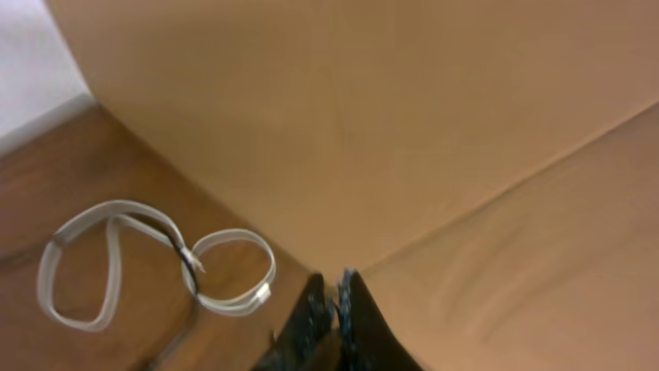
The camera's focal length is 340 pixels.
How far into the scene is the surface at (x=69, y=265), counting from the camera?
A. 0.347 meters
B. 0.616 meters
A
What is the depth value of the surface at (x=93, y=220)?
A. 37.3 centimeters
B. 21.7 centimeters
A
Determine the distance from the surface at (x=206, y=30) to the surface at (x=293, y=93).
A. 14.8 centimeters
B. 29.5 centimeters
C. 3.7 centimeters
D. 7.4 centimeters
D
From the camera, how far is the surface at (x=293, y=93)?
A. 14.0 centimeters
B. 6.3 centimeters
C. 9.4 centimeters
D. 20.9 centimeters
D
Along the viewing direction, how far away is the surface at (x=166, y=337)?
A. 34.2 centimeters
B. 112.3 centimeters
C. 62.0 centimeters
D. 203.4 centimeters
A
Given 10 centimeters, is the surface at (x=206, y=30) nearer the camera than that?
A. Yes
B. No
B
